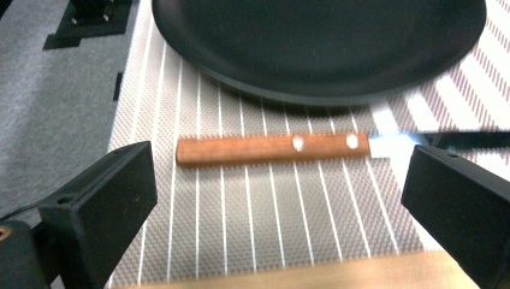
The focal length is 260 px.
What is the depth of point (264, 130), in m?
0.149
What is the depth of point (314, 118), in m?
0.152
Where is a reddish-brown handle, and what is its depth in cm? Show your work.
Position in the image: (229, 151)
Edges: (177, 153), (368, 146)
Apparent size = √((368 - 177)² + (153 - 146)²) = 191 px
Real size ≈ 9.6 cm
Distance = focal length · real size / apparent size = 260 · 9.6 / 191 = 13.1 cm
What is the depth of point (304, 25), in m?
0.183
